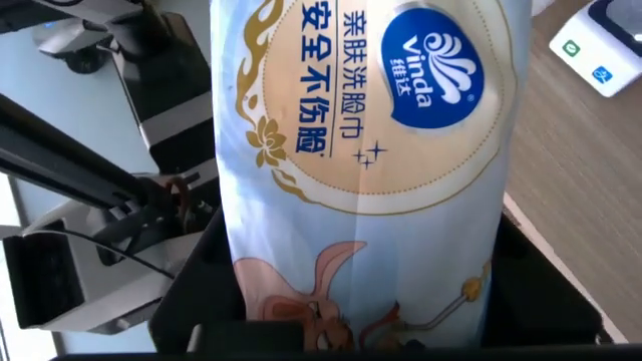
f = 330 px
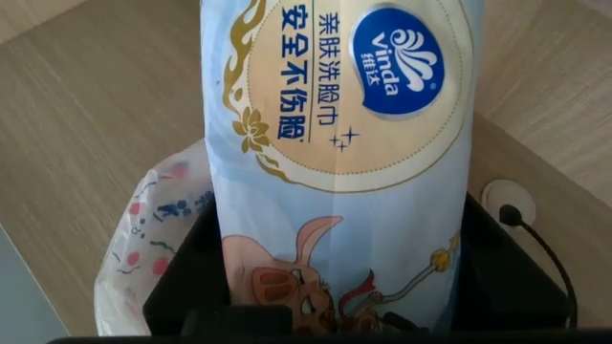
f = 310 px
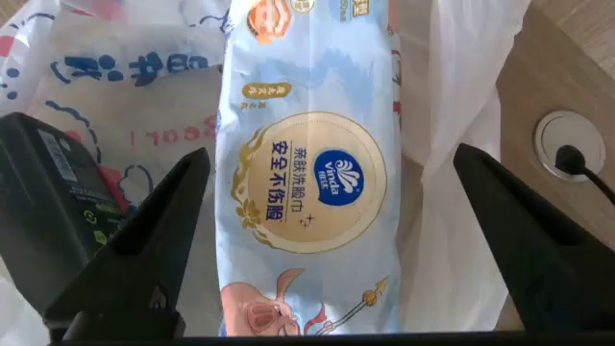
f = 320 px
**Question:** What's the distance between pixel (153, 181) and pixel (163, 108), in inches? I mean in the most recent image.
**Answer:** 2.1 inches

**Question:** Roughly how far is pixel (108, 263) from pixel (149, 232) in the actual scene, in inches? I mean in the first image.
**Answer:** 2.8 inches

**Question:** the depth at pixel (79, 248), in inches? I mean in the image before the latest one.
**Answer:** 12.0 inches

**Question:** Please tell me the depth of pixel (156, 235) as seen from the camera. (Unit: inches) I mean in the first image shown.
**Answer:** 17.9 inches

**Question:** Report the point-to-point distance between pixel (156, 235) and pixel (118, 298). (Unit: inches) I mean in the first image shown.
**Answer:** 3.8 inches

